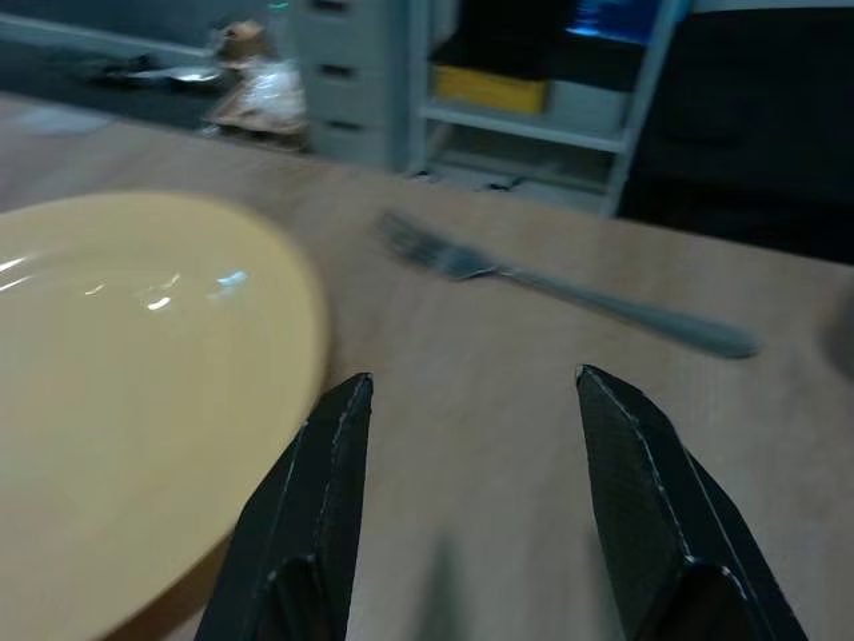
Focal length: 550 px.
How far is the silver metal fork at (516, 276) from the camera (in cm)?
24.7
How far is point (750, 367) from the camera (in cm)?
21.6
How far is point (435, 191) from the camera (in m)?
0.301
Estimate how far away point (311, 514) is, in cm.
7.0
